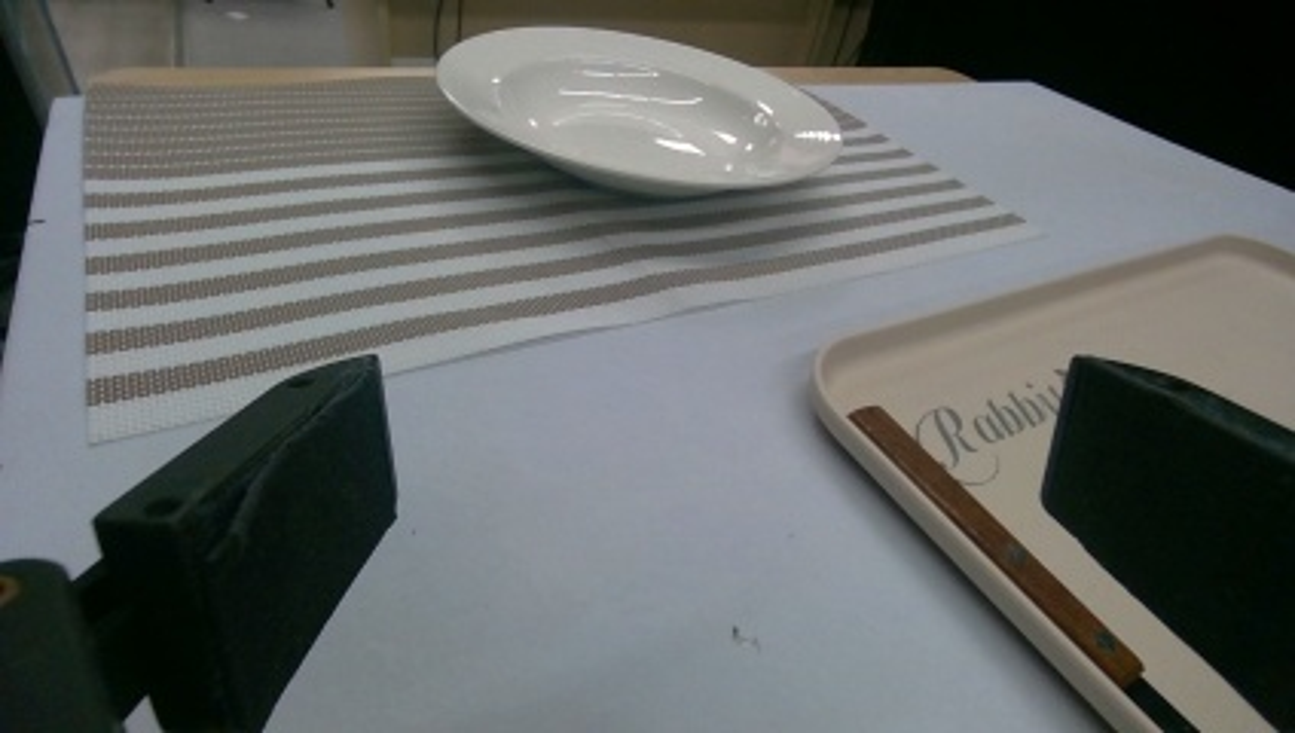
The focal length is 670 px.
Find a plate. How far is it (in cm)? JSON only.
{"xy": [642, 105], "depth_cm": 40.2}
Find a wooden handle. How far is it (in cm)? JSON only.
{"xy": [991, 536], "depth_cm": 18.2}
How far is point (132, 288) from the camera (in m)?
0.22
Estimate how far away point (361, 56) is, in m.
1.60
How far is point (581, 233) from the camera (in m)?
0.29
